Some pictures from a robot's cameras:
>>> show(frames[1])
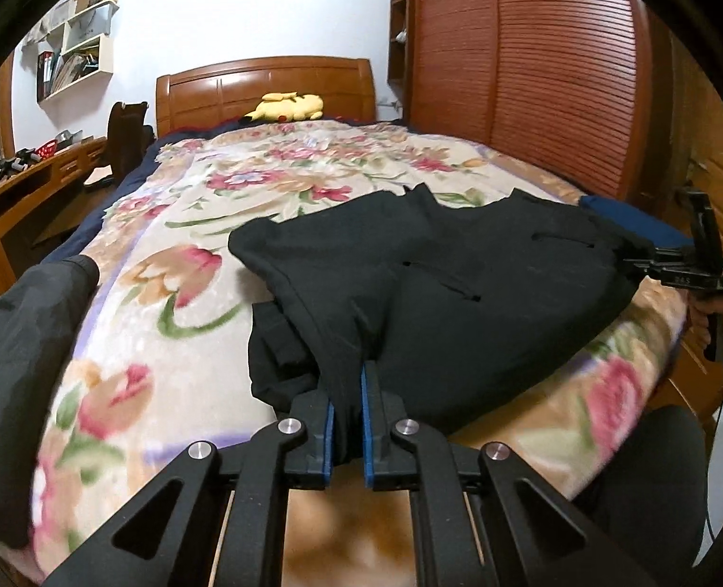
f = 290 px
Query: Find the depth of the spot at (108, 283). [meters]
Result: 0.284 m
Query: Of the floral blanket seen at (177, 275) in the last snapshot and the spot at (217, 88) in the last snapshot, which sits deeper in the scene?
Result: the spot at (217, 88) in the last snapshot
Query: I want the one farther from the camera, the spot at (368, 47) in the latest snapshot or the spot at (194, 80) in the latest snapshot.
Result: the spot at (368, 47) in the latest snapshot
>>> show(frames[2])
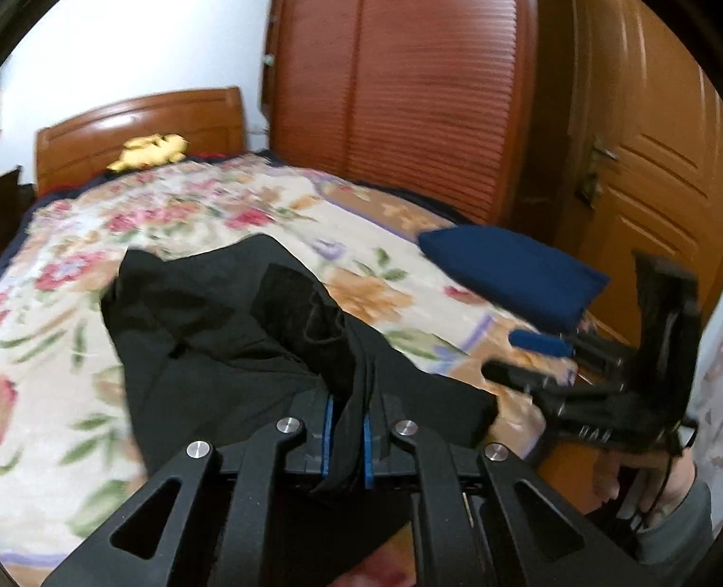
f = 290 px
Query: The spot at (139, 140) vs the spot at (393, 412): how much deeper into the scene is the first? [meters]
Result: 0.996 m
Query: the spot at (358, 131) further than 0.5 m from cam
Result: yes
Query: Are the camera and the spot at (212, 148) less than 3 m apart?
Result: yes
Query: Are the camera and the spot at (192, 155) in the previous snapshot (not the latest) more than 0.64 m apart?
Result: yes
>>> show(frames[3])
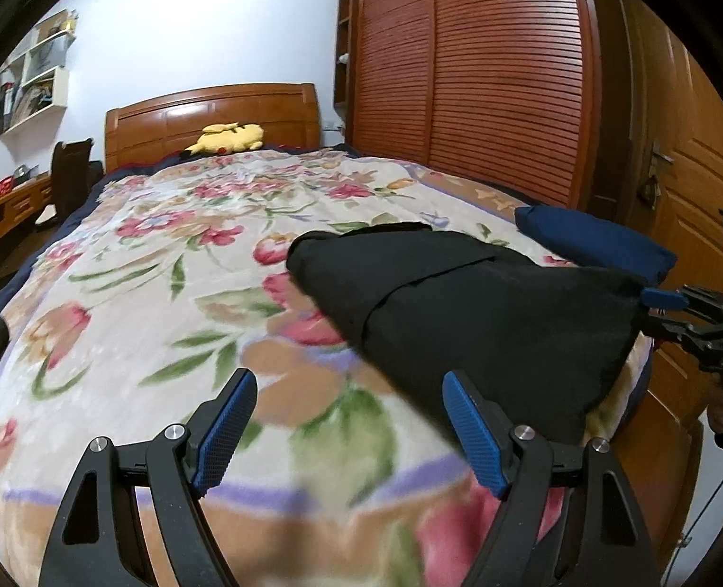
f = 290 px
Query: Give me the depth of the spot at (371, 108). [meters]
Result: 1.364 m
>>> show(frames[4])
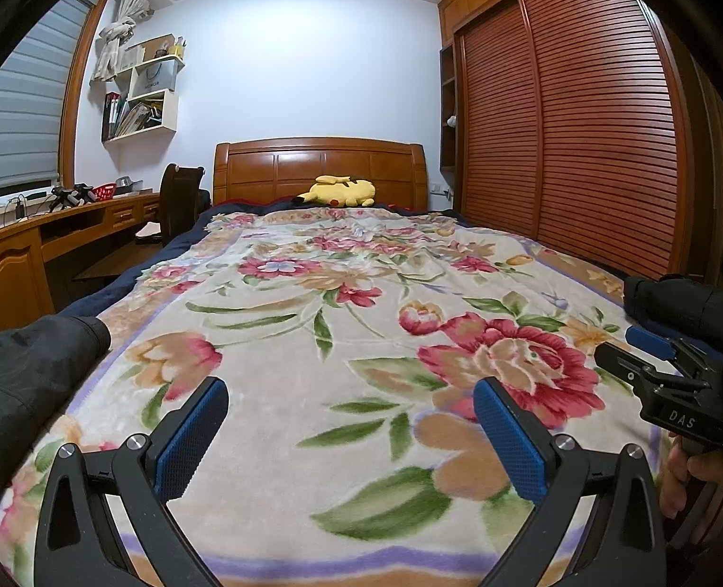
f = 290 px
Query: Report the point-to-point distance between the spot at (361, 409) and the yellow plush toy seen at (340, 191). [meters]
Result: 1.517 m
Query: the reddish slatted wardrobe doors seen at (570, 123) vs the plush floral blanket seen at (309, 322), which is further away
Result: the reddish slatted wardrobe doors
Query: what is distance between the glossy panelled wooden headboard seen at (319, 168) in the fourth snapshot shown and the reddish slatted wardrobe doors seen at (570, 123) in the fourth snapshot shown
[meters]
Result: 1.440 m
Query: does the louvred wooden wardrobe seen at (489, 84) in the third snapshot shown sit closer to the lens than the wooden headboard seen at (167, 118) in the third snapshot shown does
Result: yes
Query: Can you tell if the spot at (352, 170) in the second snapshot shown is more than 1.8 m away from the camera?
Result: no
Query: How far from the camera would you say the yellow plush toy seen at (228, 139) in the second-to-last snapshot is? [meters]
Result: 1.324 m
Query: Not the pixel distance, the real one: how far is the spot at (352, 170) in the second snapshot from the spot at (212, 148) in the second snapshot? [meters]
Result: 1.053 m
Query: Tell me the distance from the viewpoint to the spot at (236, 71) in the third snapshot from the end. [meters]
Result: 1.391 m
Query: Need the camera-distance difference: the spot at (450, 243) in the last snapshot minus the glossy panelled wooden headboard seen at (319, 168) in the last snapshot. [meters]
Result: -0.724 m
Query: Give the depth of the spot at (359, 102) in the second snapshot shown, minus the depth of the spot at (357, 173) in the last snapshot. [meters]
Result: -0.844 m
